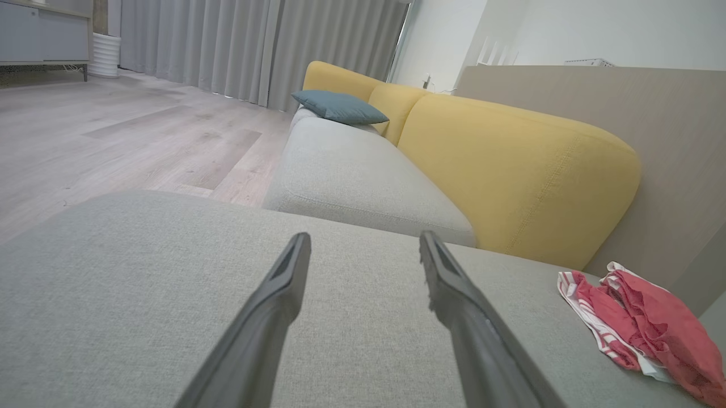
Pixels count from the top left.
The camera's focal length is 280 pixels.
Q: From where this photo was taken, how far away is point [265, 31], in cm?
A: 310.6 cm
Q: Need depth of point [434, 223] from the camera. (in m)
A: 0.704 m
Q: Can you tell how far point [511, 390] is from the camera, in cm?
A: 5.3 cm
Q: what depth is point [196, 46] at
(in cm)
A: 308.4 cm
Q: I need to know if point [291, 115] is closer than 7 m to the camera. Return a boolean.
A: True
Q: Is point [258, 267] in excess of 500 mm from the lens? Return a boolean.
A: False
